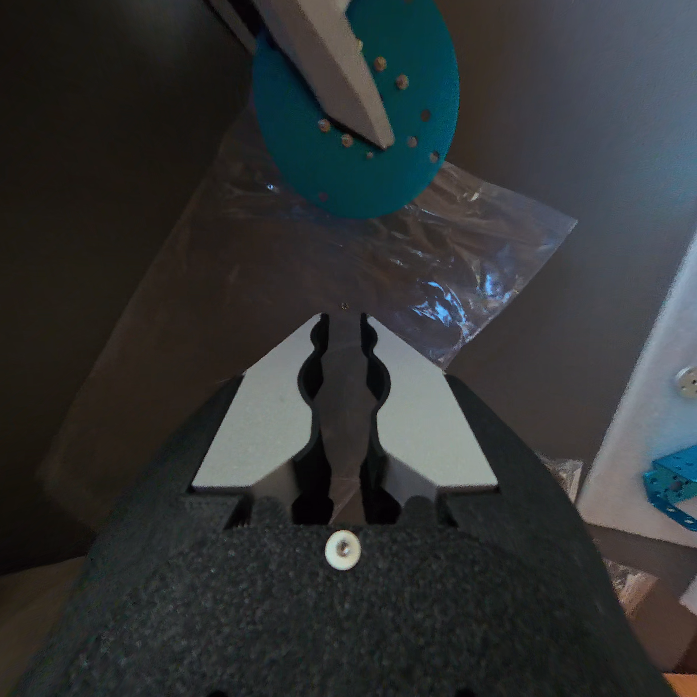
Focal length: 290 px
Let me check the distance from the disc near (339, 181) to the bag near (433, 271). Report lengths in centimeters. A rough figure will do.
8 cm

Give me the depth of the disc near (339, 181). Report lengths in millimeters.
119 mm

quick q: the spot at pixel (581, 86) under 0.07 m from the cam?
no

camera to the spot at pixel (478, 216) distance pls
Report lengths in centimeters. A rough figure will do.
17 cm

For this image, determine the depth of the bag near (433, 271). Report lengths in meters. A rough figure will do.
0.17 m

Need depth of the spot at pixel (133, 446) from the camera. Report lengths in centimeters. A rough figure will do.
18 cm

